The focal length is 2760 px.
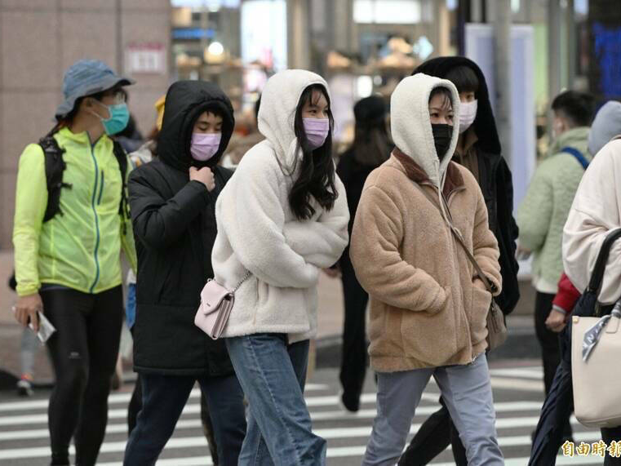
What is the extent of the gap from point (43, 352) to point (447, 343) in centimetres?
1264

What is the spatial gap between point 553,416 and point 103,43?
28.4 meters

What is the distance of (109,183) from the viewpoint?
44.1 ft

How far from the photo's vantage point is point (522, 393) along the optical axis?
20.1 metres

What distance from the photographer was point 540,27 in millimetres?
42003

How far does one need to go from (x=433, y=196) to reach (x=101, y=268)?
2.91m

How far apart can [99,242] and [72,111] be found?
65 cm

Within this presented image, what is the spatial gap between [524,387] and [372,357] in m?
9.98

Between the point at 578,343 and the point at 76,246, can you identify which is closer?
the point at 578,343

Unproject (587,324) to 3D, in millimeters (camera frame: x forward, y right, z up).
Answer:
(9446, 945, -312)

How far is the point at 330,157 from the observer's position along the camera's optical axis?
33.7ft

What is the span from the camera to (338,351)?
23.3m

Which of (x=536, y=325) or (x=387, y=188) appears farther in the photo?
(x=536, y=325)

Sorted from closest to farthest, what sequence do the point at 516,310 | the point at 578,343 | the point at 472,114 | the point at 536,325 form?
the point at 578,343
the point at 472,114
the point at 536,325
the point at 516,310

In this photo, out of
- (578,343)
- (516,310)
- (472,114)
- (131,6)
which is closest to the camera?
(578,343)

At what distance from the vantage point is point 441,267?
10578 millimetres

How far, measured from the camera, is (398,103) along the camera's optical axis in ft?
35.5

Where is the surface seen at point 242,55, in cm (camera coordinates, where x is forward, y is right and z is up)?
(4741, -116, 304)

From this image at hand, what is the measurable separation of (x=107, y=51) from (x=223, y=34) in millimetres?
8370

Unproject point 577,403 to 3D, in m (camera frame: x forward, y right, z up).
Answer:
(9.47, 0.91, -0.58)

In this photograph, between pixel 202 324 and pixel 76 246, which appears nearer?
pixel 202 324

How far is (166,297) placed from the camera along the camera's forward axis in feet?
36.0

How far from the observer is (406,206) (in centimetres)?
1059
